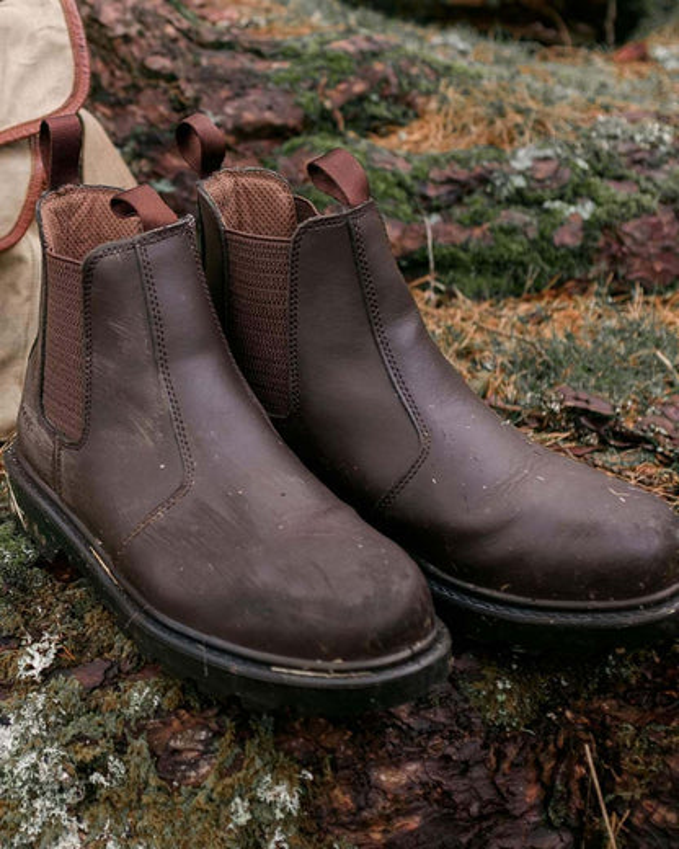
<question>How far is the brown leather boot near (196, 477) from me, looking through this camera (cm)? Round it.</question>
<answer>I'd say 56 centimetres.</answer>
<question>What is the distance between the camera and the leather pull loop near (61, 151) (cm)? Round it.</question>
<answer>The camera is 63 centimetres from the leather pull loop near (61, 151).</answer>
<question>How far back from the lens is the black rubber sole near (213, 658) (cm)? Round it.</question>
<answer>Depth: 53 centimetres.</answer>
